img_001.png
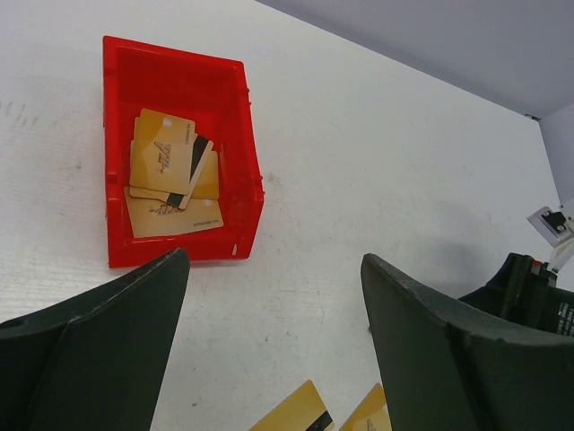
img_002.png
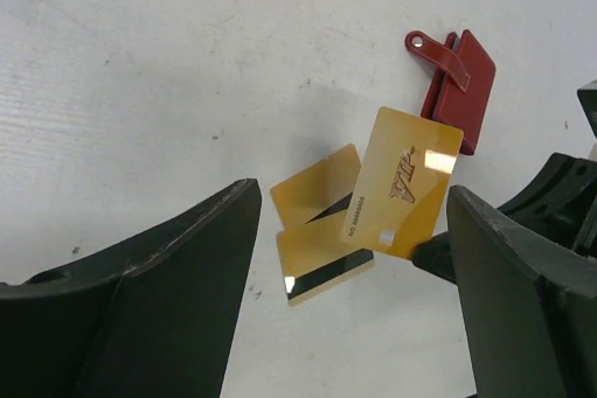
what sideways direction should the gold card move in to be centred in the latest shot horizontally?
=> Left.
